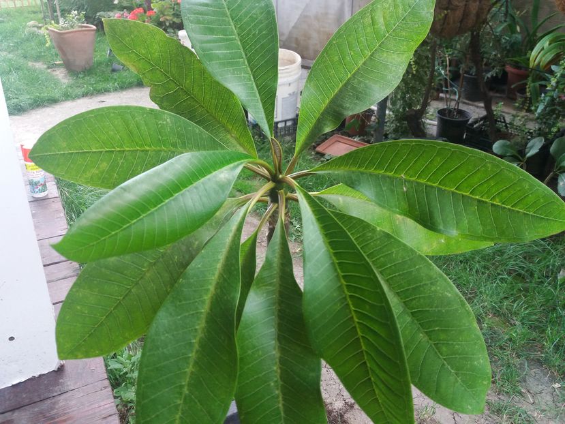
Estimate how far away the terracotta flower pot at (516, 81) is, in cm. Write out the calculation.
Edge pixels: (513, 66), (513, 98)
True size: about 27.3 cm
Size in pixels = 98 - 66 = 32 px
Focal length: about 520 px
Distance from the camera = focal length * true size / size in pixels = 520 * 27.3 / 32 = 443.6 cm
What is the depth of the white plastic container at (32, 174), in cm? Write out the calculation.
Edge pixels: (29, 146), (40, 198)
True size: about 24.4 cm
Size in pixels = sqrt((40 - 29)^2 + (198 - 146)^2) = 53 px
Distance from the camera = focal length * true size / size in pixels = 520 * 24.4 / 53 = 239.4 cm
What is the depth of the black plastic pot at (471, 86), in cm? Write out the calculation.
Edge pixels: (472, 74), (472, 102)
True size: about 23.5 cm
Size in pixels = 102 - 74 = 28 px
Distance from the camera = focal length * true size / size in pixels = 520 * 23.5 / 28 = 436.4 cm
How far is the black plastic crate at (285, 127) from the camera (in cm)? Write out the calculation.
Edge pixels: (274, 126), (297, 126)
True size: about 16.4 cm
Size in pixels = 297 - 274 = 23 px
Distance from the camera = focal length * true size / size in pixels = 520 * 16.4 / 23 = 370.8 cm
